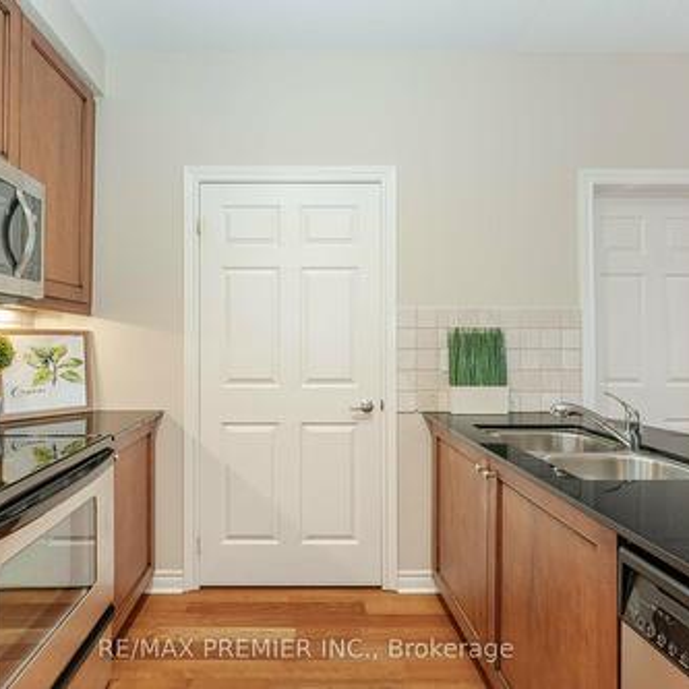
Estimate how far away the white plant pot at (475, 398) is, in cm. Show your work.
Edge pixels: (448, 400), (509, 400)
True size ≈ 28.6 cm
Size in the image = 509 − 448 = 61 px
Focal length ≈ 550 px
Distance from the camera = focal length × true size / size in the image = 550 × 28.6 / 61 = 257.9 cm
